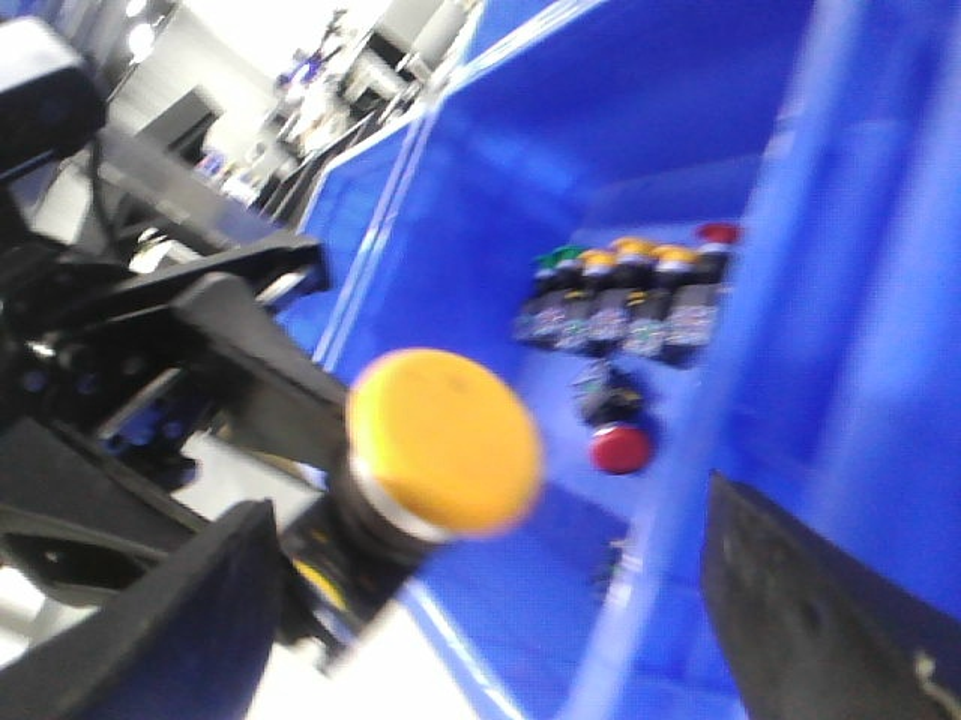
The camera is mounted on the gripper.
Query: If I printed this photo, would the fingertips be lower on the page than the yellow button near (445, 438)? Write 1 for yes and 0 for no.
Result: 1.
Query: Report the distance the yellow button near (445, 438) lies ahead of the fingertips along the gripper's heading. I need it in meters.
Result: The forward distance from the fingertips along the tool axis to the yellow button near (445, 438) is 0.022 m.
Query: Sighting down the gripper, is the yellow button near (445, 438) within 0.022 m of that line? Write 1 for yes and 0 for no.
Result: 1
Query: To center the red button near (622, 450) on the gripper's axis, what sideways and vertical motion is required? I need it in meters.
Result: The sideways and vertical offset from the gripper's axis to the red button near (622, 450) is 0.084 m to the right and 0.141 m down.
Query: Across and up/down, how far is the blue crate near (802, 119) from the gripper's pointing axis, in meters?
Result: The in-plane displacement from the gripper axis to the blue crate near (802, 119) amounts to 0.086 m to the right and 0.058 m up.
